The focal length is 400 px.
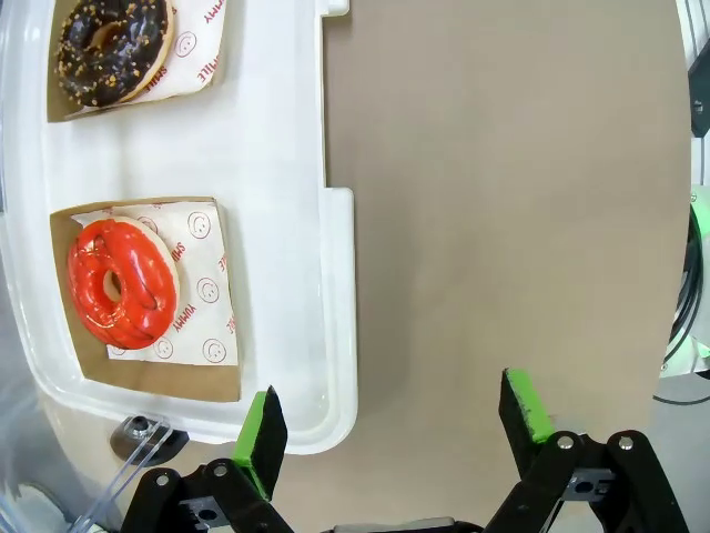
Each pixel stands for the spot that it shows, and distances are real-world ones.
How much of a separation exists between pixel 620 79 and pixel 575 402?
233mm

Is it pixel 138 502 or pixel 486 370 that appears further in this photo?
pixel 486 370

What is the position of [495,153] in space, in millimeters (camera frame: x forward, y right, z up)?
(224, 85, 70)

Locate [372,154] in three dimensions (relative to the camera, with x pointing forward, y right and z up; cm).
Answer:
(23.1, 1.1, 6.9)

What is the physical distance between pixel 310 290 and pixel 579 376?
0.670 feet

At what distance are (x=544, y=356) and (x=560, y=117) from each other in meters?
0.160

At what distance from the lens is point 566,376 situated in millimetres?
258

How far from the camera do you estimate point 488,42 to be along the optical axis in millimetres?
205

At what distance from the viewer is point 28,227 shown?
0.259 m

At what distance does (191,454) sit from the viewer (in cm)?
30.8

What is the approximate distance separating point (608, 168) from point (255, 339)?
0.259m

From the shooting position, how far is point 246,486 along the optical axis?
8.7cm

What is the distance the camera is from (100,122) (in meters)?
0.233

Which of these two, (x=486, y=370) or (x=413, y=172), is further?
(x=486, y=370)

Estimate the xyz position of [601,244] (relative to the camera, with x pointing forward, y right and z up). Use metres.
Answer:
(0.231, 0.164, 0.018)

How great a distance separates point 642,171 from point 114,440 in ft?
1.355

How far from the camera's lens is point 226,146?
0.757ft

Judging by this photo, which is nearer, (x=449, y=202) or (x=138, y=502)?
(x=138, y=502)

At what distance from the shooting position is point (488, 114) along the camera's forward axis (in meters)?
0.218

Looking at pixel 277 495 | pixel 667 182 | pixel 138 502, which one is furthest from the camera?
pixel 277 495

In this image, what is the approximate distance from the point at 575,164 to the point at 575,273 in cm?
7.1

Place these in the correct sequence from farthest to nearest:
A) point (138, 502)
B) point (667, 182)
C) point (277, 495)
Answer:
point (277, 495) → point (667, 182) → point (138, 502)

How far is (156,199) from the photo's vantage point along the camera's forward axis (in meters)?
0.232
